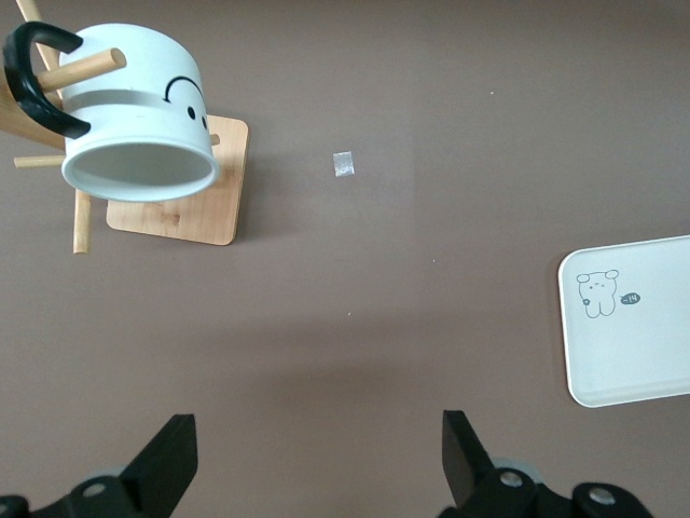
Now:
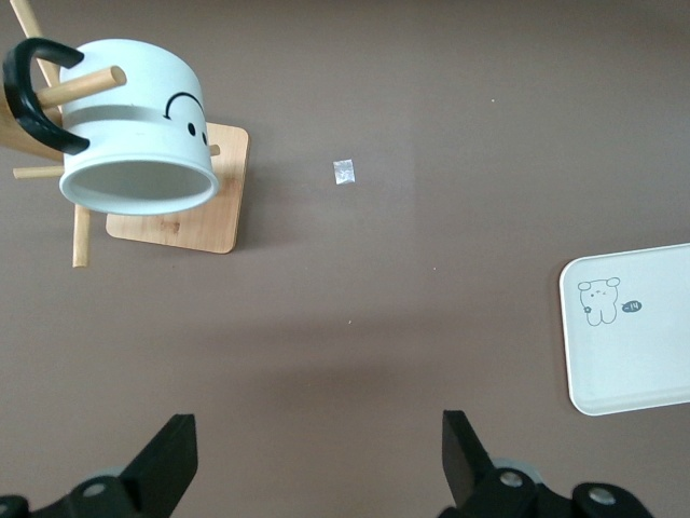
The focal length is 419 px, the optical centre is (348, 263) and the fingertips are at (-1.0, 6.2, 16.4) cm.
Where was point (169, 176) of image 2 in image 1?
[170, 160]
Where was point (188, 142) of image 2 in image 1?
[188, 126]
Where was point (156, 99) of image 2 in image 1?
[156, 83]
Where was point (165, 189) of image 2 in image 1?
[165, 174]
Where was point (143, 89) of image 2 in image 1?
[143, 72]
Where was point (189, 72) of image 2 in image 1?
[187, 57]
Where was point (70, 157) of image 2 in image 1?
[72, 140]
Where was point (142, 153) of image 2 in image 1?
[143, 136]
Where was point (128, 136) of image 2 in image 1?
[129, 119]
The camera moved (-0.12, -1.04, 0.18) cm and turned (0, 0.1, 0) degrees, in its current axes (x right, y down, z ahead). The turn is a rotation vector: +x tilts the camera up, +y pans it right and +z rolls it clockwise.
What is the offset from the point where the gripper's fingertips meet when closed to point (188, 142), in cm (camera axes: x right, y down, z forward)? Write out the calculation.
Same point in image 1: (188, 126)
Lens distortion: small
Corrected for the turn = (188, 126) rotated by (0, -0.1, 0) degrees = (187, 126)
Shift in y = 126 - 142 = -16 px
Pixels from centre = 126 - 263 = -137 px
Depth = (focal length * move down - pixels from centre * move ahead) / shift = (419 * (-1.04) - (-137) * 0.18) / (-16) = (-435.76 - (-24.66)) / (-16) = -411.1 / (-16) = 25.7 cm
Right of the camera = (x - centre x) * depth / focal length = (188 - 348) * 25.7 / 419 = -9.8 cm
Down from the camera = (y - centre y) * depth / focal length = (142 - 263) * 25.7 / 419 = -7.4 cm
Offset = (right, down, depth) - fingertips = (-9.8, -7.4, 25.7) - (-1.0, 6.2, 16.4) = (-8.8, -13.6, 9.3) cm
If I closed now, would that point be between the fingertips? no
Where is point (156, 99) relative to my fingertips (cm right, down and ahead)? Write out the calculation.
Same point in image 1: (156, 83)
Lens distortion: small
Corrected for the turn = (156, 83) rotated by (0, -0.1, 0) degrees = (155, 83)
Shift in y = 83 - 99 = -16 px
Pixels from centre = 83 - 263 = -180 px
Depth = (focal length * move down - pixels from centre * move ahead) / shift = (419 * (-1.04) - (-180) * 0.18) / (-16) = (-435.76 - (-32.4)) / (-16) = -403.36 / (-16) = 25.2 cm
Right of the camera = (x - centre x) * depth / focal length = (156 - 348) * 25.2 / 419 = -11.5 cm
Down from the camera = (y - centre y) * depth / focal length = (99 - 263) * 25.2 / 419 = -9.9 cm
Offset = (right, down, depth) - fingertips = (-11.5, -9.9, 25.2) - (-1.0, 6.2, 16.4) = (-10.5, -16.1, 8.8) cm
If I closed now, would that point be between the fingertips? no
